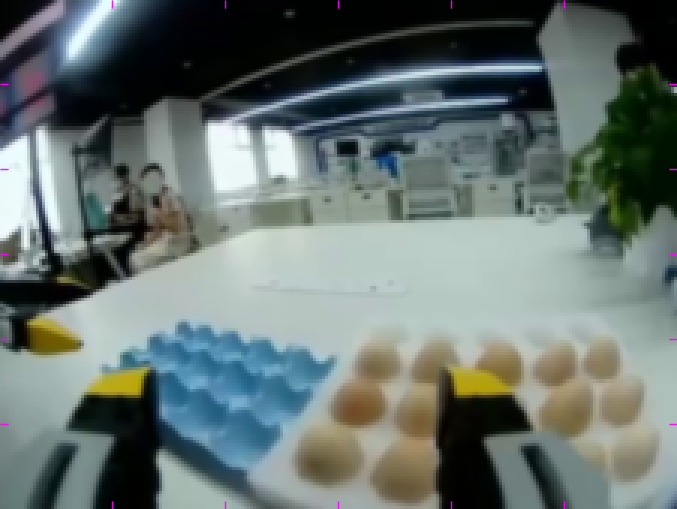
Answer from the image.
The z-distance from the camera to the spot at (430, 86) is 5.13 m.
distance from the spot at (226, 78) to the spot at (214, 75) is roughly 0.25 m
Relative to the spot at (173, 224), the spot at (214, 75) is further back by 1.23 m.
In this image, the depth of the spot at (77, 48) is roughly 1.38 m.
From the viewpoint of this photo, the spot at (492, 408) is 0.08 m away.
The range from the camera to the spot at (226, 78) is 3.47 m.
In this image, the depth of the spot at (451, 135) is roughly 5.72 m.
